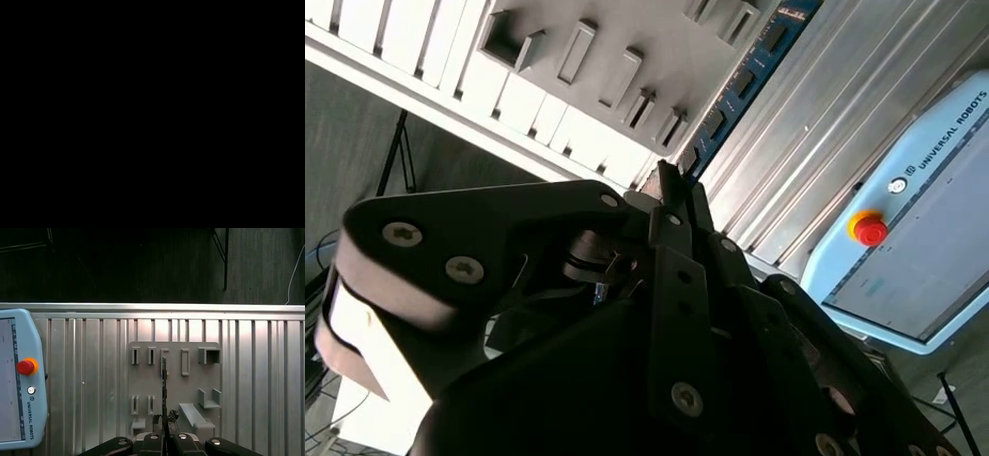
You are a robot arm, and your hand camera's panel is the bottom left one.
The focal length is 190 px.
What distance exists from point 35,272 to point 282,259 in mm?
1730

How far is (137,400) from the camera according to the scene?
1.348ft

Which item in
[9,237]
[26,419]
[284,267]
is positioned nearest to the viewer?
[26,419]

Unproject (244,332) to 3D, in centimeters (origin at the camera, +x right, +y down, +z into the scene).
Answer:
(22.0, -3.1, 44.9)

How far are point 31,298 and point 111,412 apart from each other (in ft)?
3.92

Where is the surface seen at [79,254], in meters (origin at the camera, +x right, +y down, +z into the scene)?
(-0.494, -0.614, 1.276)

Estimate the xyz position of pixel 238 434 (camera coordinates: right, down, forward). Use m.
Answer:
(0.205, 0.214, 0.442)

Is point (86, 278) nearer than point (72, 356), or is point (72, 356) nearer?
point (72, 356)

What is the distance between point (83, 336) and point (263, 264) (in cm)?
140.7

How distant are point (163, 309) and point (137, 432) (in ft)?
0.93

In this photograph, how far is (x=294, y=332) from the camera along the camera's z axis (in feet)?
1.49

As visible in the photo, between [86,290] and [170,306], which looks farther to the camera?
[86,290]

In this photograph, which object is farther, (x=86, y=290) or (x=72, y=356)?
(x=86, y=290)

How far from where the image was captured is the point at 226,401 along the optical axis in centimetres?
44.3

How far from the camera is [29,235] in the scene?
47.19 inches

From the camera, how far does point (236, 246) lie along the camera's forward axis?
131.5cm

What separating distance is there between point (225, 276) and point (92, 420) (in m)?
1.19

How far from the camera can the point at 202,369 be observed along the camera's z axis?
0.44 meters

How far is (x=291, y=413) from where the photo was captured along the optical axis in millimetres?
448

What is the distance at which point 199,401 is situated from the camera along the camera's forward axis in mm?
427

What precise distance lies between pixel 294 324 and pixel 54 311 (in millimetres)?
576

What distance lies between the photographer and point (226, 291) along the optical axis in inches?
51.12

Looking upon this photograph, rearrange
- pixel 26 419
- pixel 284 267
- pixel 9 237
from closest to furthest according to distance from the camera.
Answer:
pixel 26 419 < pixel 9 237 < pixel 284 267
